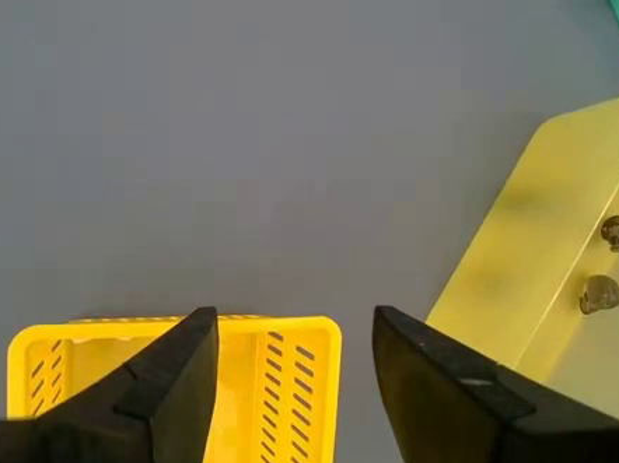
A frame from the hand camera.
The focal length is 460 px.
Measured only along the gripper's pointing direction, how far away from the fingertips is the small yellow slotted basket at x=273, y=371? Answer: Approximately 8.1 centimetres.
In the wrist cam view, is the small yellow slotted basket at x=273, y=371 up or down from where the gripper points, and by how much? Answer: Just 7.1 centimetres down.
